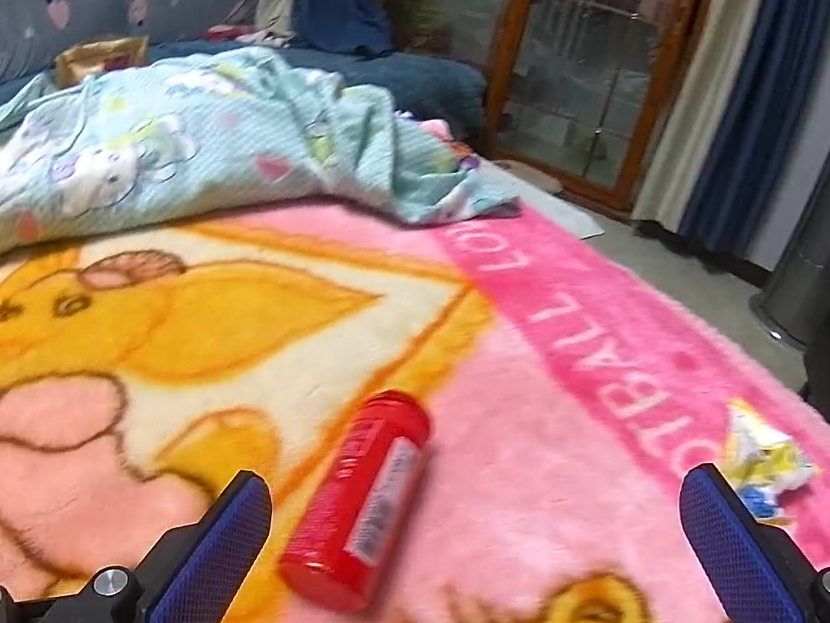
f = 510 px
Determine the physical width of the red cylindrical bottle at (x=358, y=503).
Answer:
3.4 cm wide.
How far is the red cylindrical bottle at (x=358, y=503) from where the picture was taken?
Answer:
Depth: 17.1 cm.
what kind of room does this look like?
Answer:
it looks like a room in a home, maybe a bedroom.
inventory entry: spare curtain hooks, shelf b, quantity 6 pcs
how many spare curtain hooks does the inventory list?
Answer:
the inventory lists 6 pcs of spare curtain hooks.
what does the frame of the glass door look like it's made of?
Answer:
brown wood
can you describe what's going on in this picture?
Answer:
a gripper is reaching over a bright pink and yellow cartoon blanket, with a red cylindrical container lying between its two fingers and a crumpled wrapper off to the right. a light blue quilt with cartoon prints is bunched up behind them. further back there's a wooden-framed glass door and some long curtains.
Not the pixel distance, the real one: how far is the red cylindrical bottle at (x=358, y=503) from the light blue quilt at (x=141, y=146)?
Answer:
I get 34.8 cm.
